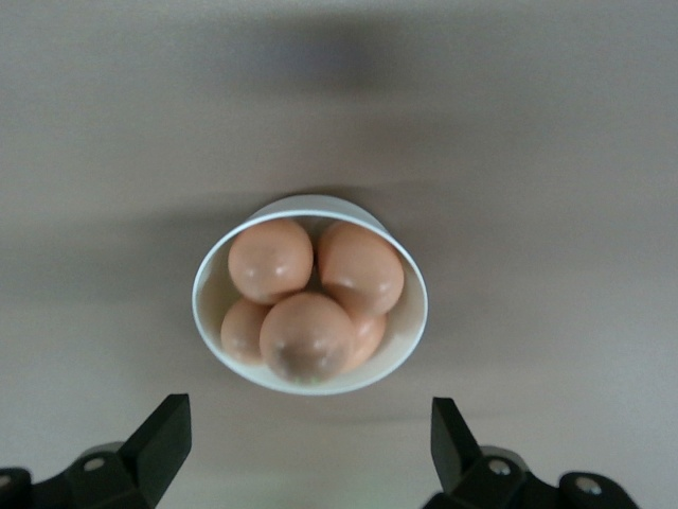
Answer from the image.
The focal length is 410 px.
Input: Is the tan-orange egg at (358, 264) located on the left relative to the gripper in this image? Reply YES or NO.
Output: NO
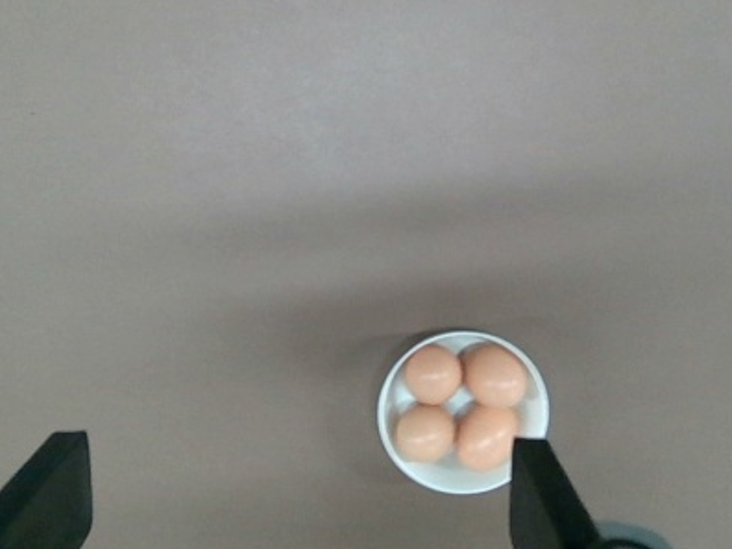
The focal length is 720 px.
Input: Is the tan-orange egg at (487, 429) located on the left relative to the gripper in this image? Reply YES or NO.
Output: NO
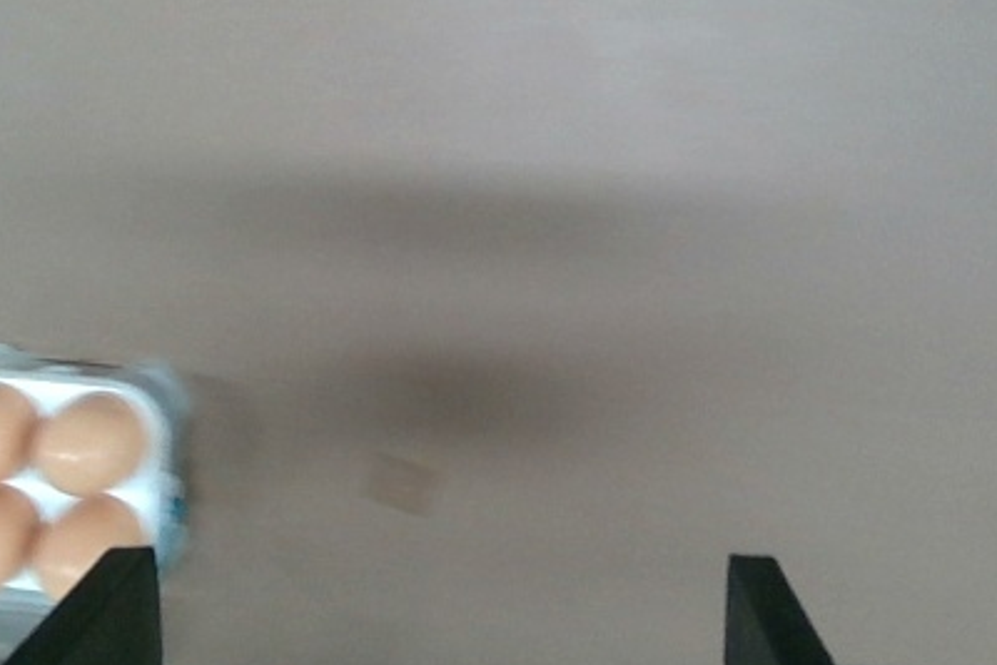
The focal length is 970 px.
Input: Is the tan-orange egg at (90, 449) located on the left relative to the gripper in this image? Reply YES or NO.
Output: YES
